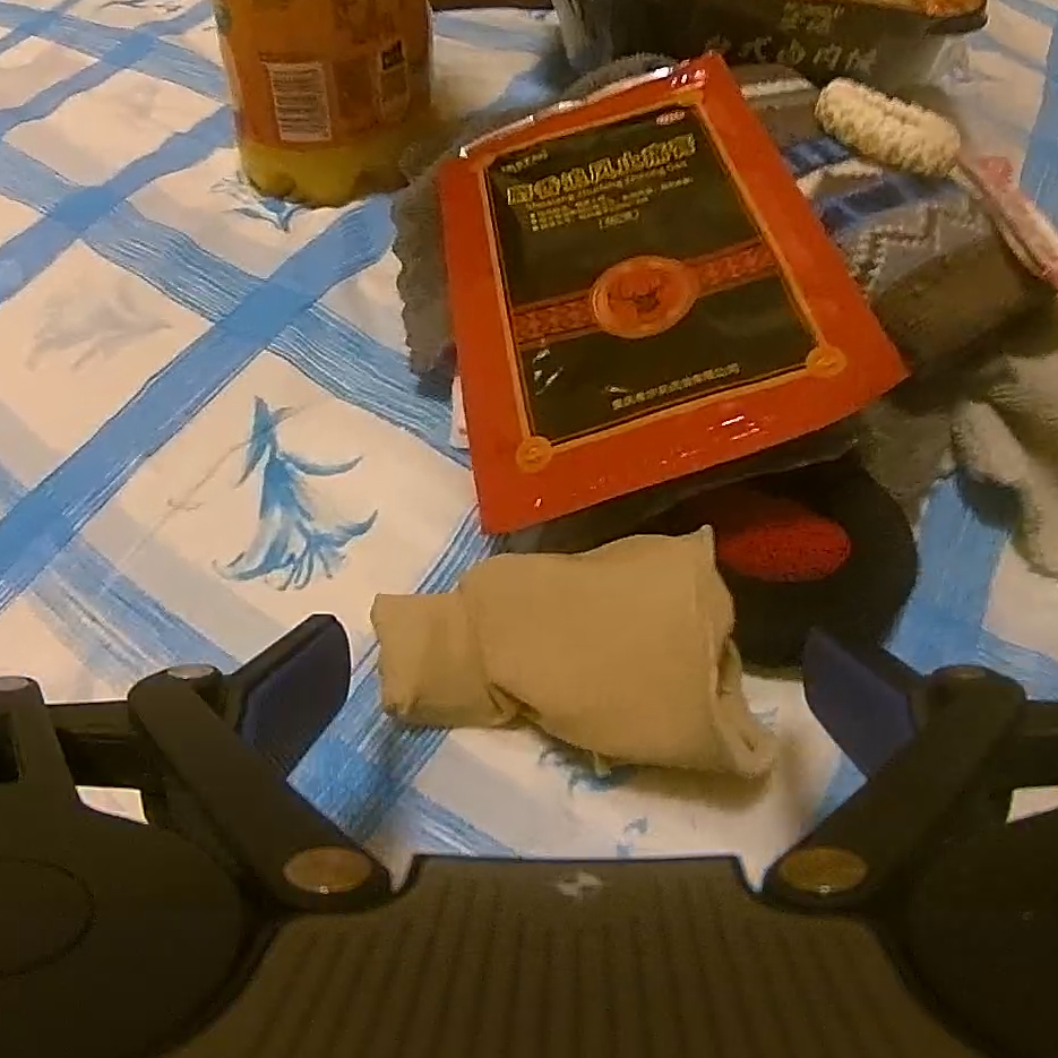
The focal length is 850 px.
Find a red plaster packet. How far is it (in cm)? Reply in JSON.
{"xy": [657, 311], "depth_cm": 22.6}
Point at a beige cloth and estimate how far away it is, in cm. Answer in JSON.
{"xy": [608, 648], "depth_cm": 17.5}
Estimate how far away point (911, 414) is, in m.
0.237
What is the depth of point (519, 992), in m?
0.048
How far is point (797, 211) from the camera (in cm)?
23.5
